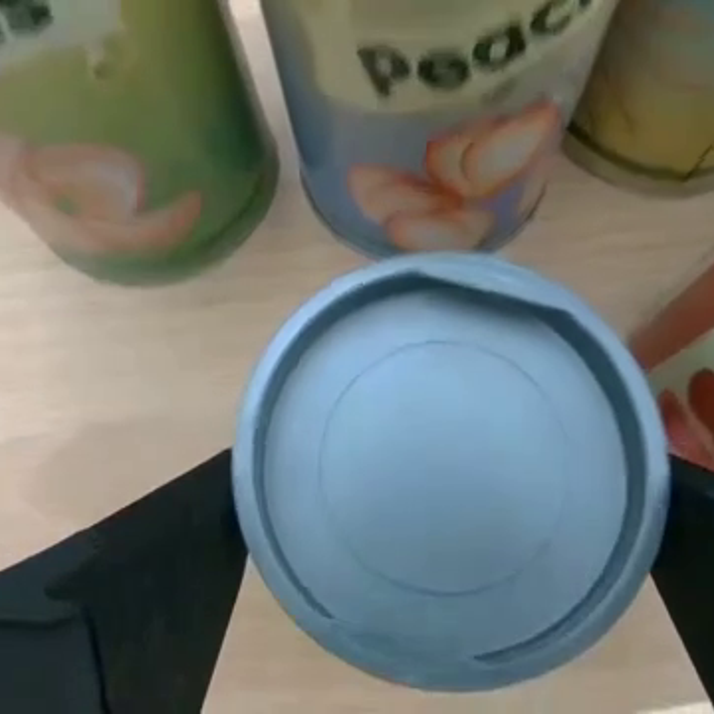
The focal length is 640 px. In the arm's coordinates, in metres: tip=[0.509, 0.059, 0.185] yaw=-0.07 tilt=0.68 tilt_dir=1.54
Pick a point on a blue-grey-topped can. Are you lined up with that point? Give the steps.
Blue-grey-topped can: pixel (453, 498)
Going straight down, the gripper lands at: (452, 471)
Gap right in the picture ~ -0.001 m
Gap up in the picture ~ -0.006 m
Picture right, in the arm's axes = (cos(yaw), sin(yaw)) = (cos(-0.07), sin(-0.07)) = (0.998, -0.070)
Picture up, in the arm's axes = (-sin(yaw), cos(yaw)) = (0.070, 0.998)
Move = gap right * picture right + gap up * picture up = -0.001 * (0.998, -0.070) + (-0.006) * (0.070, 0.998) = (-0.001, -0.006) m
Target = tip + move = (0.509, 0.059) + (-0.001, -0.006) = (0.508, 0.053) m
Length of the move = sqrt((-0.001)**2 + (-0.006)**2) = 0.006 m
Lined up (within 0.02 m)? 0.006 < 0.02, so yes
